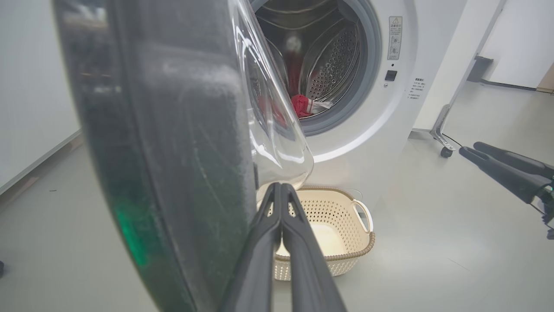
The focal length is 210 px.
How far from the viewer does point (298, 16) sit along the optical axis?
1.990 feet

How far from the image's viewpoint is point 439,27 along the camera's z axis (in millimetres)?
366

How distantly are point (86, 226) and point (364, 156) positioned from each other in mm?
785

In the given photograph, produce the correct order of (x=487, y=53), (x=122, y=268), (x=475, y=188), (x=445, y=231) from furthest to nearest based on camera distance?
1. (x=487, y=53)
2. (x=475, y=188)
3. (x=445, y=231)
4. (x=122, y=268)

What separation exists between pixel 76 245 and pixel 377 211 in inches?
34.43

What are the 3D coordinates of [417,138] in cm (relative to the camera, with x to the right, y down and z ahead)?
(78.3, -7.3, 116.4)

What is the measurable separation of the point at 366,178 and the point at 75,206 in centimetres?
87.5

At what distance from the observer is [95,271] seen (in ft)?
1.60

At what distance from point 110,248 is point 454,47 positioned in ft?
4.64

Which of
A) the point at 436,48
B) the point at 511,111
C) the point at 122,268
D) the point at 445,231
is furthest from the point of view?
the point at 511,111

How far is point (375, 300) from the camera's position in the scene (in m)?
0.48

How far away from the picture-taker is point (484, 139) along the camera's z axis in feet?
4.03

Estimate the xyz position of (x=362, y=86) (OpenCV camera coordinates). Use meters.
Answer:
(0.182, -0.138, 0.445)

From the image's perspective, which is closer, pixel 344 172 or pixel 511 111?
pixel 344 172

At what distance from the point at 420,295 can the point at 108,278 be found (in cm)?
73.1

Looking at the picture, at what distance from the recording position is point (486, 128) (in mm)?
1368

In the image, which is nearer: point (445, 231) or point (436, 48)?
point (436, 48)

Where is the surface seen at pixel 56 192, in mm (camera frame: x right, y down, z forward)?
(-730, 134, 678)

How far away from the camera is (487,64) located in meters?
2.30

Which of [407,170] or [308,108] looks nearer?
[308,108]

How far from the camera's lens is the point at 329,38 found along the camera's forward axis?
2.039 ft

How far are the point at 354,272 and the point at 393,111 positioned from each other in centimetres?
39.9

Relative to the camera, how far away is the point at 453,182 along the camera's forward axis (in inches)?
34.14
